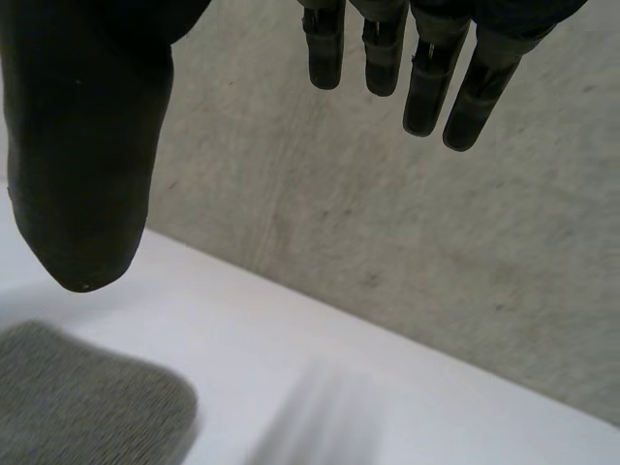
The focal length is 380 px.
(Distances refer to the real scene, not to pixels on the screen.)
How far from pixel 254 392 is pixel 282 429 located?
0.03 m

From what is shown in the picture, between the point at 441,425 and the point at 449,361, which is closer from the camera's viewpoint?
the point at 441,425

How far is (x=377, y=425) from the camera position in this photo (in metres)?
0.31

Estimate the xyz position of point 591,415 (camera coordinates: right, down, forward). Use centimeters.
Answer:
(34.4, 22.5, 45.7)

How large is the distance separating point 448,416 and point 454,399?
0.03m

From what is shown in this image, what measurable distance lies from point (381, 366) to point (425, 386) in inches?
1.99

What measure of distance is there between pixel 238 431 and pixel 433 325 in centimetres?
28.9

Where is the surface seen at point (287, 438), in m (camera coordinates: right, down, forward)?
(-0.014, 0.146, 0.265)

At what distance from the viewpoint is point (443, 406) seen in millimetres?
365

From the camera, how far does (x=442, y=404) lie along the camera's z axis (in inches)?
14.46

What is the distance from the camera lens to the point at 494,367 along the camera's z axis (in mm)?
466

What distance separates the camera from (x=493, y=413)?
389 millimetres

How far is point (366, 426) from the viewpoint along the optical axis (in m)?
0.30

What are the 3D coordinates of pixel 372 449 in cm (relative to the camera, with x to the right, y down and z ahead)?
(5.0, 16.8, 28.8)

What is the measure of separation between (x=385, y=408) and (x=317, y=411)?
0.231 ft

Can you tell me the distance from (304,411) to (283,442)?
0.03 metres

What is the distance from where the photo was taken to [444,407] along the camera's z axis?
366 millimetres

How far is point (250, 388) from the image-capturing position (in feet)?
0.95

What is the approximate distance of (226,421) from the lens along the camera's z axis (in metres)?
0.26
